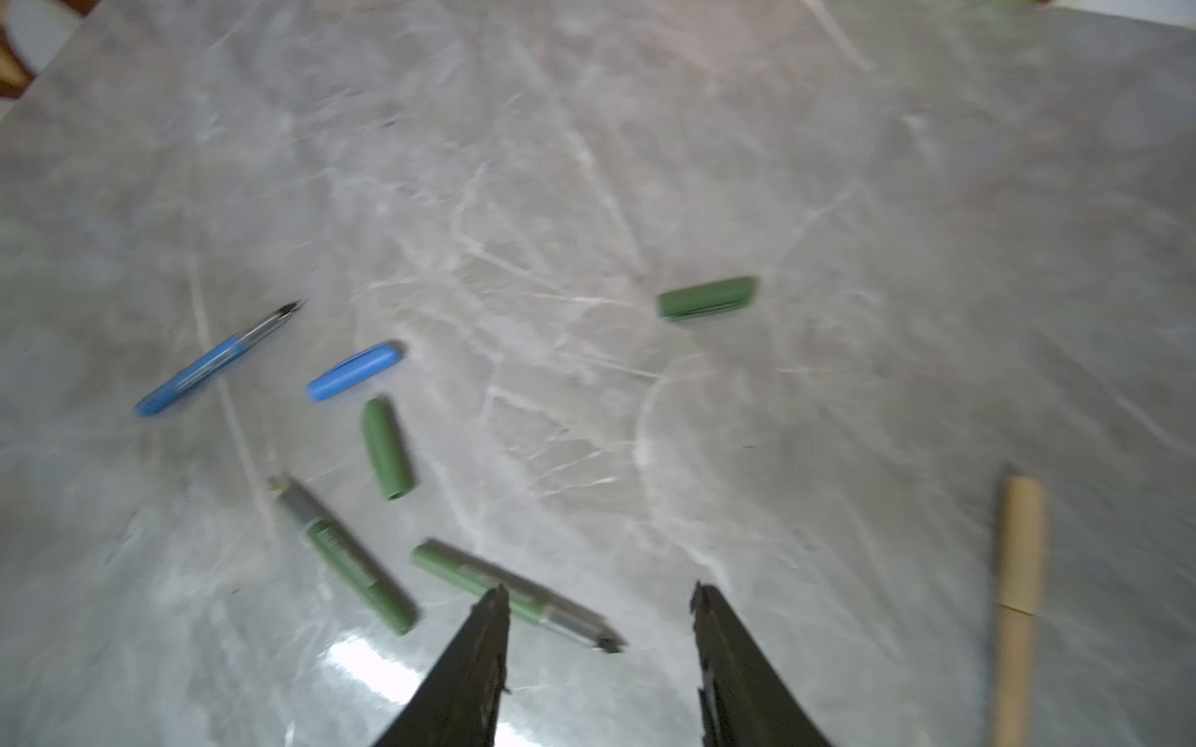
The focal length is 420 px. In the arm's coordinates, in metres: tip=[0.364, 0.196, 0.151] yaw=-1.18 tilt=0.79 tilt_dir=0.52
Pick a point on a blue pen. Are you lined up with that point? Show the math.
Blue pen: pixel (213, 361)
Spot straight below the gripper: (625, 555)
Offset right in the picture ≈ -0.271 m
Offset up in the picture ≈ 0.113 m
Picture right, in the arm's axes = (cos(yaw), sin(yaw)) = (cos(-1.18), sin(-1.18)) = (0.381, -0.925)
Picture up, in the arm's axes = (-sin(yaw), cos(yaw)) = (0.925, 0.381)
Move = offset right × picture right + offset up × picture up = -0.271 × (0.381, -0.925) + 0.113 × (0.925, 0.381) = (0.001, 0.294) m
New position = tip + move = (0.364, 0.196) + (0.001, 0.294) = (0.365, 0.490) m
Distance to move = √(0.001² + 0.294²) = 0.294 m
Lined up (within 0.02 m)? 0.294 ≥ 0.02, so no
